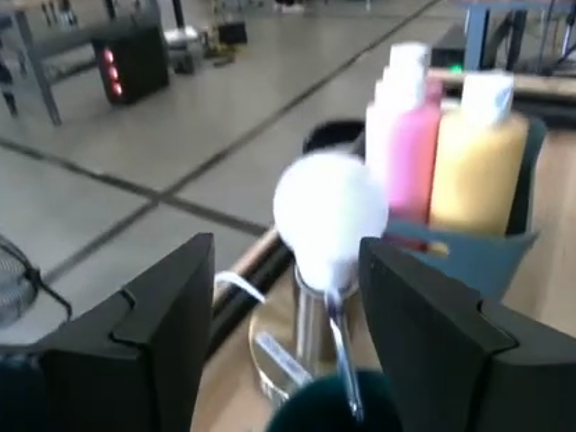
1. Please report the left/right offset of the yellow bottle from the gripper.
Just about 128 mm to the right.
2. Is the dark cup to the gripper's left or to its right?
Right for the dark cup.
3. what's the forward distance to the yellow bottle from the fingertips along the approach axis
Estimated 163 mm.
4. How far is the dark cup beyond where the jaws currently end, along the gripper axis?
I'd say 34 mm.
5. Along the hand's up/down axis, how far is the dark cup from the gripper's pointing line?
The dark cup is 84 mm down.
